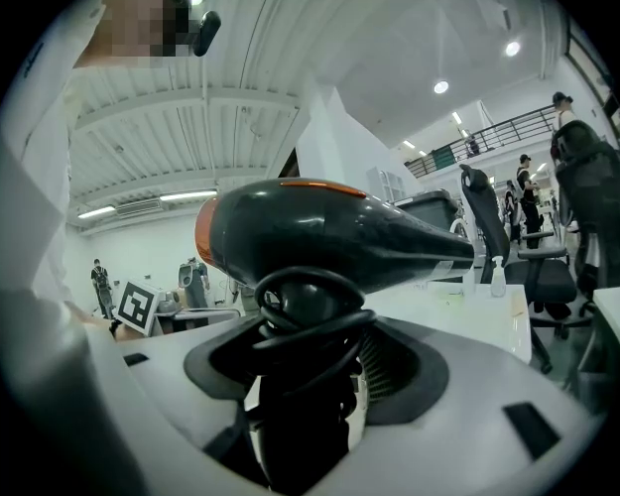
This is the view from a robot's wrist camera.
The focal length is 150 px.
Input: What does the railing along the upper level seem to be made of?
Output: The railing looks like it is made of dark metal.
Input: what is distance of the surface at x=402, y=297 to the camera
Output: 71.9 cm
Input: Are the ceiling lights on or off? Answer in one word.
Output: On
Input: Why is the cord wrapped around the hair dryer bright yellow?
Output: It's actually black.
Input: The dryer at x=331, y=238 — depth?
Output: 7.9 cm
